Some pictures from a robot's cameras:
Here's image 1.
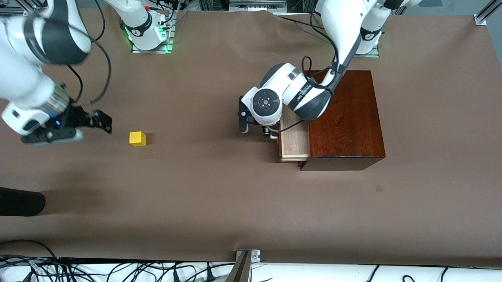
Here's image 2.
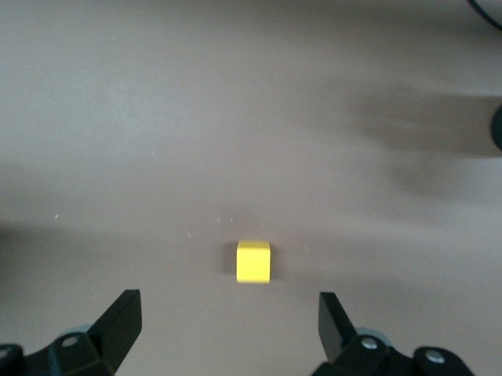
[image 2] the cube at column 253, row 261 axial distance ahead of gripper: 28 centimetres
